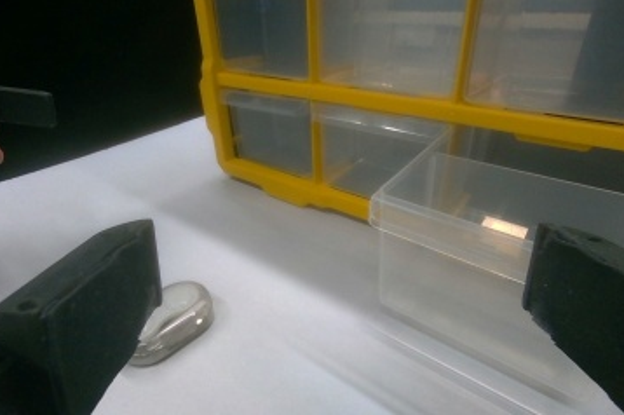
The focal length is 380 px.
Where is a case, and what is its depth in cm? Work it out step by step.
Location: (173, 321)
Edges: (159, 361), (199, 284)
Size in the image = sqrt((199 - 159)^2 + (361 - 284)^2) = 87 px
Real size ≈ 5.4 cm
Distance = focal length * real size / size in the image = 380 * 5.4 / 87 = 23.6 cm
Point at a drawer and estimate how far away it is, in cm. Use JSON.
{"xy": [494, 250], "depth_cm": 15.2}
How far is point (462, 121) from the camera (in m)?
0.25
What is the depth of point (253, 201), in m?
0.40
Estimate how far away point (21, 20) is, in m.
0.44
